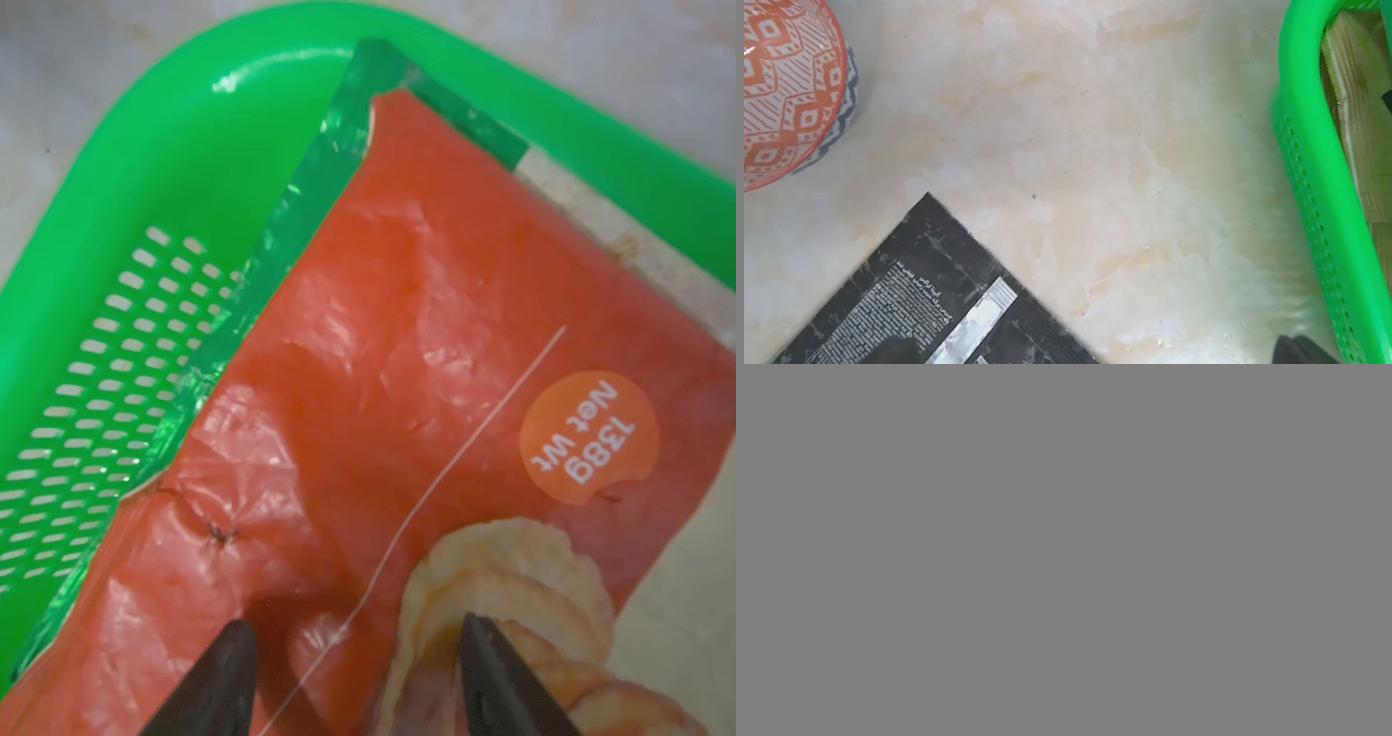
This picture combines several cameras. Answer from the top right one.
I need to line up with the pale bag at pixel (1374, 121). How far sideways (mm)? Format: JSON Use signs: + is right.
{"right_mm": 151}
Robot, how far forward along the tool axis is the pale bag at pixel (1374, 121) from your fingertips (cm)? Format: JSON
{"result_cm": 11.8}
